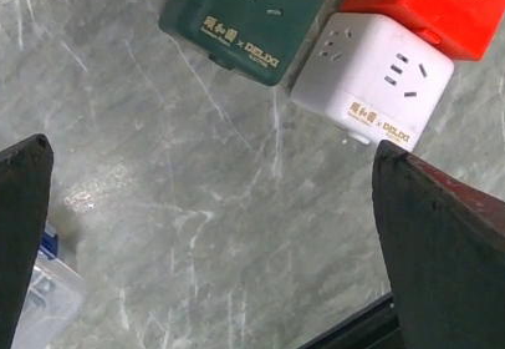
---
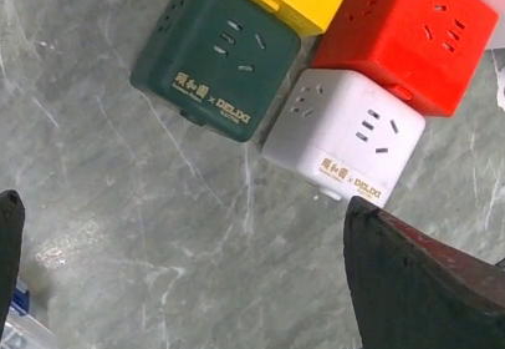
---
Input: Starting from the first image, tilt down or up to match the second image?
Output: up
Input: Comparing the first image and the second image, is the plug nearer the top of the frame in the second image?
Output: no
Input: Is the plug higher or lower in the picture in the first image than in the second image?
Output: higher
